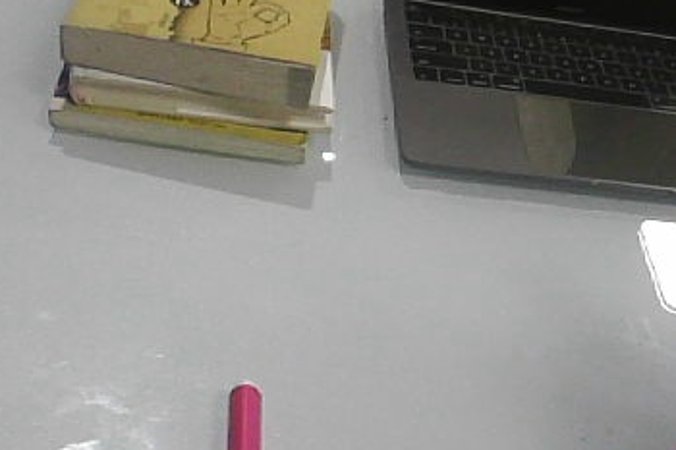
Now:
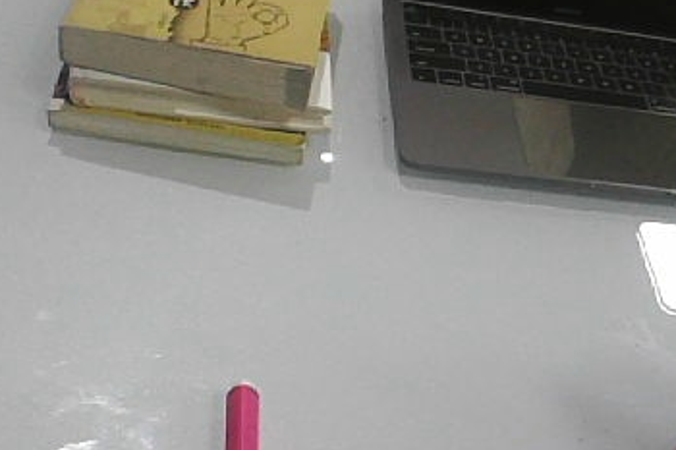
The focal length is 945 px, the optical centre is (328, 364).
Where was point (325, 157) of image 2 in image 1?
[326, 156]
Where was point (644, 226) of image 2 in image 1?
[645, 225]
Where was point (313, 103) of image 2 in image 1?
[315, 102]
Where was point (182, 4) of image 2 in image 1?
[183, 3]
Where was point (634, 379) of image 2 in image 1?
[637, 378]
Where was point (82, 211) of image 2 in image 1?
[83, 210]
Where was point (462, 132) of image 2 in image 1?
[464, 130]
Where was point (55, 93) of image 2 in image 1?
[56, 92]
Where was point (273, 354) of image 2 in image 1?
[275, 353]
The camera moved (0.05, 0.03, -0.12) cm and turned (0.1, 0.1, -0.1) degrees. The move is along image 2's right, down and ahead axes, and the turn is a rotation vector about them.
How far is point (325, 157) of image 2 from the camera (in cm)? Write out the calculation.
Same point in image 1: (326, 156)
Lens distortion: small
Corrected for the turn = (326, 156) rotated by (-0.1, -0.1, 0.1) degrees = (325, 158)
Shift in y = 158 - 157 = 1 px, too small to triangulate
Depth ≈ 60.0 cm
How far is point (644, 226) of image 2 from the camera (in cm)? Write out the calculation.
Same point in image 1: (645, 225)
Lens distortion: small
Corrected for the turn = (645, 225) rotated by (-0.1, -0.1, 0.1) degrees = (643, 227)
Shift in x = 643 - 644 = -1 px, too small to triangulate
Depth ≈ 60.8 cm
